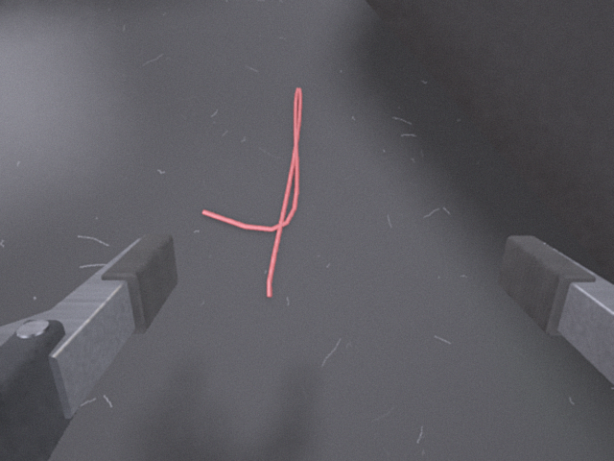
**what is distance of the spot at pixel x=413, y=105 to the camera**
35.0 cm

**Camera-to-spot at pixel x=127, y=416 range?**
19.5 cm

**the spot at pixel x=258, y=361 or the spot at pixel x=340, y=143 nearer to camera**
The spot at pixel x=258, y=361

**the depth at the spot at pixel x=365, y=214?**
28.4 cm

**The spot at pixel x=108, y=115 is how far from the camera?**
27.1 cm

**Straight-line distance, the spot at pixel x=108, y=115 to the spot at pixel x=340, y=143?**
17.1 cm

